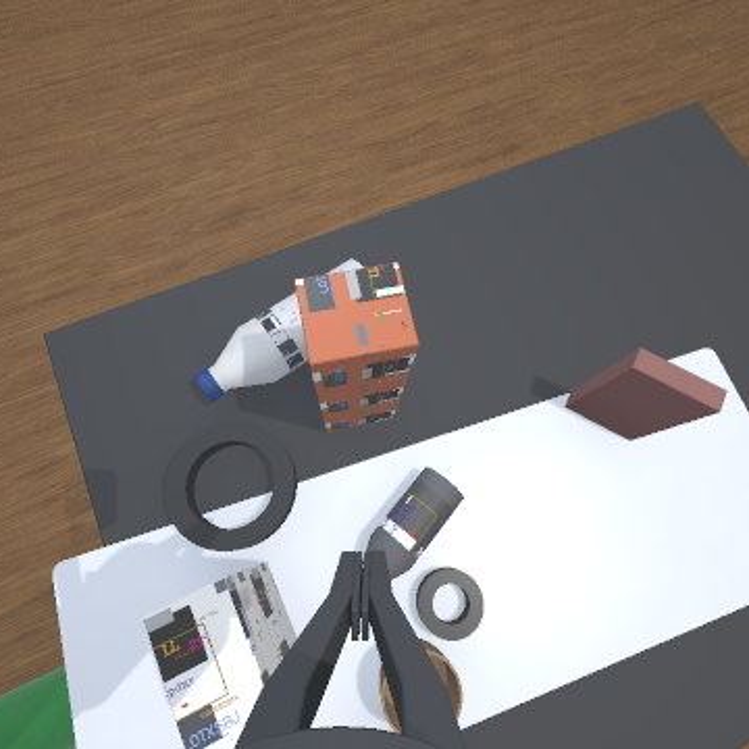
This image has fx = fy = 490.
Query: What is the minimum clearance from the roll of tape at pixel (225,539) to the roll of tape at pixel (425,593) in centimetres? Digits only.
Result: 13.3
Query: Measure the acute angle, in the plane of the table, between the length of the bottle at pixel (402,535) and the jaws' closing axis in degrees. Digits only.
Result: 50
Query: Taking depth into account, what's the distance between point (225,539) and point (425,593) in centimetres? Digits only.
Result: 17.6
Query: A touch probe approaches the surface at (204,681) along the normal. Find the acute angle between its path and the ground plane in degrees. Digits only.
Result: 90
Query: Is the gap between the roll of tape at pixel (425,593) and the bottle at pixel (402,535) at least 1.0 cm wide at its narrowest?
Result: yep
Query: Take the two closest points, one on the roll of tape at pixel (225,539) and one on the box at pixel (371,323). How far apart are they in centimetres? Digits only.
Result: 4.1
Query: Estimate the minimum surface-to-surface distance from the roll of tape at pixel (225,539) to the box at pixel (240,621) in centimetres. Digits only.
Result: 1.7
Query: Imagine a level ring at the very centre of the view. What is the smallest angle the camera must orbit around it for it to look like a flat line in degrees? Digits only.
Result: 72
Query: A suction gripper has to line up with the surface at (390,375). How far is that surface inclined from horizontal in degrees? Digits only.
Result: 90
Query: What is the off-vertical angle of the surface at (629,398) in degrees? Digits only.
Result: 0
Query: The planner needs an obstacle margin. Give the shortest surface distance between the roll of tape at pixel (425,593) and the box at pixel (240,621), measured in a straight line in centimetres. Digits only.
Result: 10.1
